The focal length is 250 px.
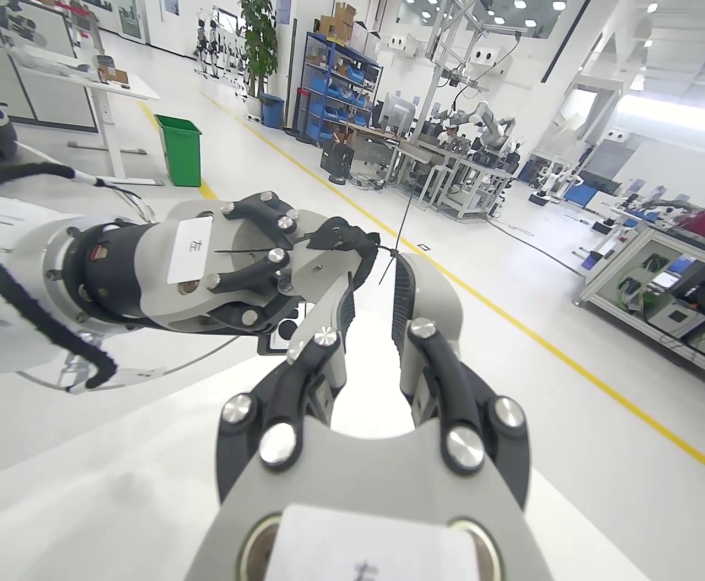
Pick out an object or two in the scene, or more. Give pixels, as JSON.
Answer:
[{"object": "tie", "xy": [403, 222]}]

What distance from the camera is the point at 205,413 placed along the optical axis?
1.089 ft

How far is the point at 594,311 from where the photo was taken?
102.89 inches

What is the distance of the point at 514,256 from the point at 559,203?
159.41 inches

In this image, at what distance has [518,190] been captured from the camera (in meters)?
5.949

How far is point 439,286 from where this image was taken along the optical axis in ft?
0.305

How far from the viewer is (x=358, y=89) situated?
4.605m

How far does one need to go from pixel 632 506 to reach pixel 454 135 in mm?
4169

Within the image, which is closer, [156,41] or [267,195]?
[267,195]

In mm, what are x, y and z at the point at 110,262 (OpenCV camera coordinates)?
(-138, -5, 129)

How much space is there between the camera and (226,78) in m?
5.291

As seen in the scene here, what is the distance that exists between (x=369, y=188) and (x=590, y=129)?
459.2cm

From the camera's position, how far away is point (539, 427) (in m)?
1.295

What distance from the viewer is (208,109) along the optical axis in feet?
13.794

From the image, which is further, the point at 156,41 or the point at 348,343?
the point at 156,41

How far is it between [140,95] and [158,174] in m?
0.679

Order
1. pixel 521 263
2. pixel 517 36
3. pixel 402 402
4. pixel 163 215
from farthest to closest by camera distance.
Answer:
pixel 517 36 → pixel 521 263 → pixel 163 215 → pixel 402 402

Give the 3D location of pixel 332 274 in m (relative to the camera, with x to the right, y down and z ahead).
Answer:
(-0.021, 0.001, 0.129)
